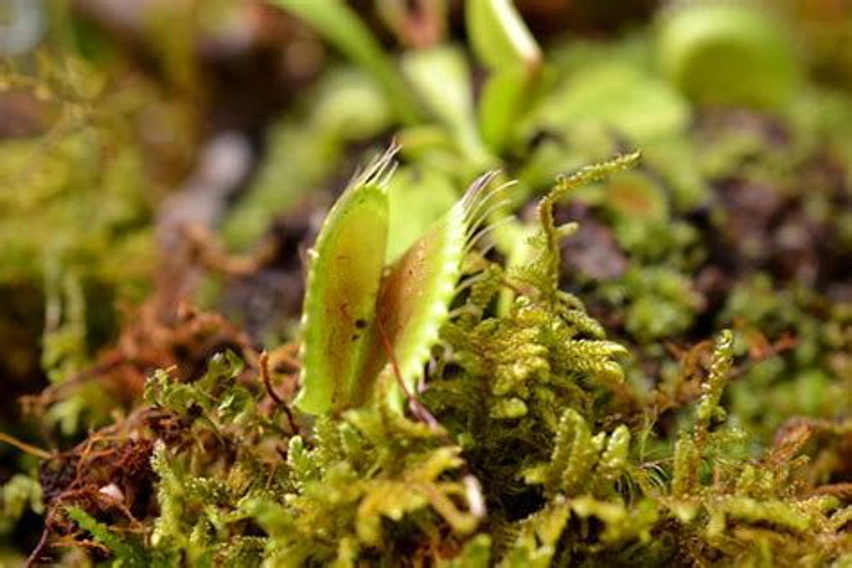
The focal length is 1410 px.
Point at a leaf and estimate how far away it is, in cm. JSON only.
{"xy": [344, 295], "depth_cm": 11.0}
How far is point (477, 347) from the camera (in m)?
0.106
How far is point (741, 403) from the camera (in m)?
0.137
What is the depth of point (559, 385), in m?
0.106
